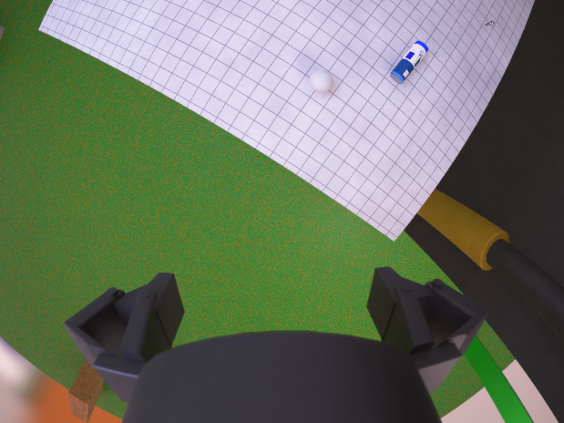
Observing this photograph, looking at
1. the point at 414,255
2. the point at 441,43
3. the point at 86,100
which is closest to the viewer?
the point at 441,43

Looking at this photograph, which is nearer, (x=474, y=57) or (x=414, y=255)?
(x=474, y=57)

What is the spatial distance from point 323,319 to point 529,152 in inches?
57.65

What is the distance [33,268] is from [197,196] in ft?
5.604

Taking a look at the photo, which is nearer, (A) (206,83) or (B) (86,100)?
(A) (206,83)

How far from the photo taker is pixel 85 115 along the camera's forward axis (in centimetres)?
104.0

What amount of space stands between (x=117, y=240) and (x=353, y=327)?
5.348ft

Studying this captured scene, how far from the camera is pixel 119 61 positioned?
270 millimetres

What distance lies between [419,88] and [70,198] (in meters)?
1.729

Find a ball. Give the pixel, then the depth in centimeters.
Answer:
(321,80), 27.3 centimeters

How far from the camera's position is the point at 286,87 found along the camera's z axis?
0.987 feet

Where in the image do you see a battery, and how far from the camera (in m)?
[409,62], 0.270 m

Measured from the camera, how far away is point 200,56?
280mm

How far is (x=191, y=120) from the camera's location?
1104 mm

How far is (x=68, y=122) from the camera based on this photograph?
1.042 metres

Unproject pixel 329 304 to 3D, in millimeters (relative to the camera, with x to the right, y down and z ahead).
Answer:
(296, 576, 1528)

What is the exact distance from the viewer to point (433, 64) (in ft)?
0.943

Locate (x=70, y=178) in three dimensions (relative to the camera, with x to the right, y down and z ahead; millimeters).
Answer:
(-1240, -197, 1159)

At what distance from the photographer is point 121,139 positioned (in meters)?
1.110
